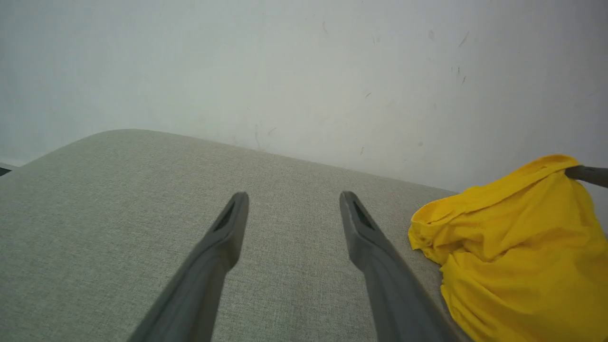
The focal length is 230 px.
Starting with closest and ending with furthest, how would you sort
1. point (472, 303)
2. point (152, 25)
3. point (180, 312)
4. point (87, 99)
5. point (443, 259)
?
1. point (180, 312)
2. point (472, 303)
3. point (443, 259)
4. point (152, 25)
5. point (87, 99)

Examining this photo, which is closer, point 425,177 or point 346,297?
point 346,297

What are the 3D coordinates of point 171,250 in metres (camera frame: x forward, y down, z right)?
(0.217, 0.079, -0.122)

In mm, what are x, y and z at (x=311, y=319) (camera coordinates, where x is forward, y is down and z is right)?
(185, 123, 7)

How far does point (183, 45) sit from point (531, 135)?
79.0 cm

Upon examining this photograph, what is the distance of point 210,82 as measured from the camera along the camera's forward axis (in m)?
0.536

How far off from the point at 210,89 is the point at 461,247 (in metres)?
0.550

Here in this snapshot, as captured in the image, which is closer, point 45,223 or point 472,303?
point 472,303

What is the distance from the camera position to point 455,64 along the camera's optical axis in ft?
1.508

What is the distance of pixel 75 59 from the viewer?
0.539 meters

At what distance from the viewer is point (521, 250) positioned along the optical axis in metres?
0.182

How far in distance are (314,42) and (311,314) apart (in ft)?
1.526

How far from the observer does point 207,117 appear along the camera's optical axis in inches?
22.72

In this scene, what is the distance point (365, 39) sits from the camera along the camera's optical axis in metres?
0.459

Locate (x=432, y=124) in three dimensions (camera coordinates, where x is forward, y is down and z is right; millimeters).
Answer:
(523, -91, 290)

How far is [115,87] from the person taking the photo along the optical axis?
56.3 centimetres

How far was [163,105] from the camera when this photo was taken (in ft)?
1.884

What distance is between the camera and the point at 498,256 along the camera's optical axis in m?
0.196

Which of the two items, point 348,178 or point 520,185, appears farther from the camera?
point 348,178

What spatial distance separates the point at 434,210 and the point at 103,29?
28.57 inches

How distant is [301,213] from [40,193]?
307 millimetres

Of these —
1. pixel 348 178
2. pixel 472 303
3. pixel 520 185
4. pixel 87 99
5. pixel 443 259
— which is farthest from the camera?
pixel 87 99

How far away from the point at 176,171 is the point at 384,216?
0.294 meters
